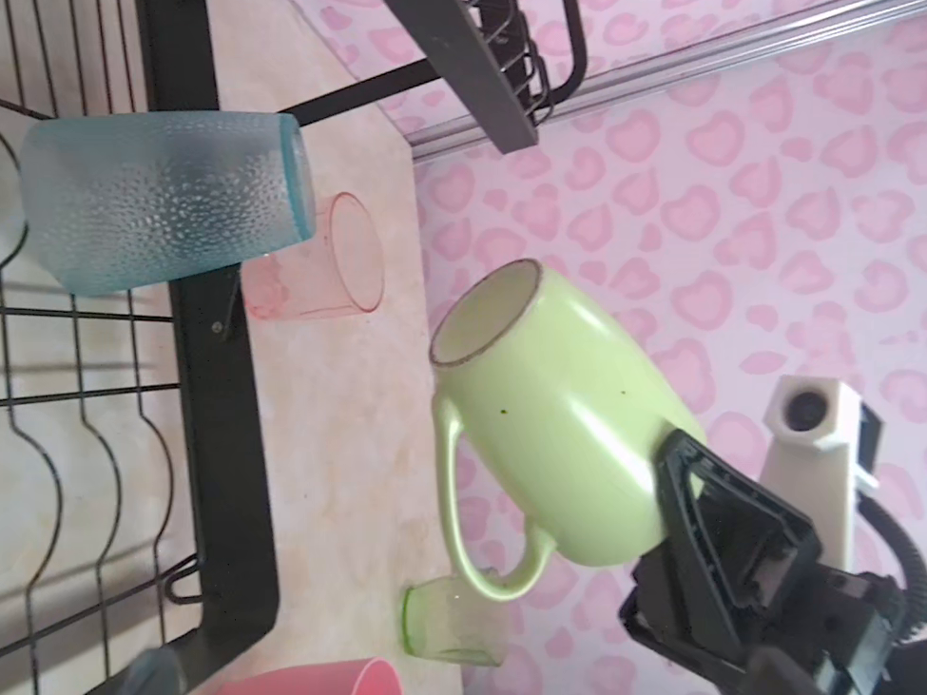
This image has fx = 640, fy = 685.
Query: Would a coin placed midway between the teal cup located at <158, 202> and the orange cup located at <327, 257> be on the left of the orange cup located at <327, 257> in the photo?
Result: Yes
Query: Someone told to hand over the right one of the teal cup located at <158, 202> and the orange cup located at <327, 257>, as seen in this photo, gives the teal cup located at <158, 202>. Was that wrong?
Result: Yes
Query: Would a stick that only spans the distance from the camera to the teal cup located at <158, 202> be long enough to touch the orange cup located at <327, 257> from the camera?
Result: No
